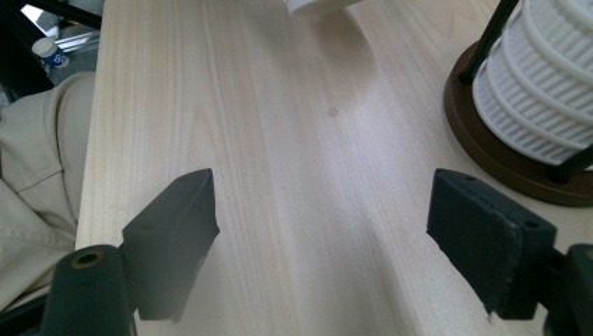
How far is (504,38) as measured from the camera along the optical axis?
0.437ft

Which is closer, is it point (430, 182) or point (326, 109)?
point (430, 182)

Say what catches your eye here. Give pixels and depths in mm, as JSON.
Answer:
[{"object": "trouser leg", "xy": [35, 174], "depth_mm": 269}]

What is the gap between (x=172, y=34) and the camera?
0.22 m

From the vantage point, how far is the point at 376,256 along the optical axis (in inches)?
5.56

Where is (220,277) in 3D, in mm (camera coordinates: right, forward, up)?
(-36, 144, -52)

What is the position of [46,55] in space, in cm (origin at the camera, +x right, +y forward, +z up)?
(-92.0, 111.4, 41.4)

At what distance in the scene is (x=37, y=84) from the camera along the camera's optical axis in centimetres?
40.8

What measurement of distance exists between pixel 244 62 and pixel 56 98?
21.8 centimetres

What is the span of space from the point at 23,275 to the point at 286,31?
27.9 cm

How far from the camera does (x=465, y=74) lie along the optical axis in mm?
162

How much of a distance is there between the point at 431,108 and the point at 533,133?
2.08 inches

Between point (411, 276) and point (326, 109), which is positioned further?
point (326, 109)

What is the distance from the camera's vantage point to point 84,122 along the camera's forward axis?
0.931 ft

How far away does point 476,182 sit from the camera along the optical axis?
0.08 m

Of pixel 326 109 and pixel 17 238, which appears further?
pixel 17 238

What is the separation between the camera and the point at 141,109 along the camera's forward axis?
0.635 feet

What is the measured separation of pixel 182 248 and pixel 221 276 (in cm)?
7.8
